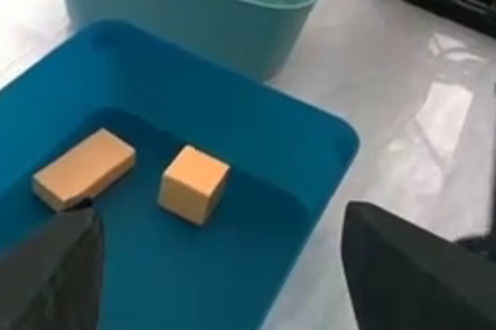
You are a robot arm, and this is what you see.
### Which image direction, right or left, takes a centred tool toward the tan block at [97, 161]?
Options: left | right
left

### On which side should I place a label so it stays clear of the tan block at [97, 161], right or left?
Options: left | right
right

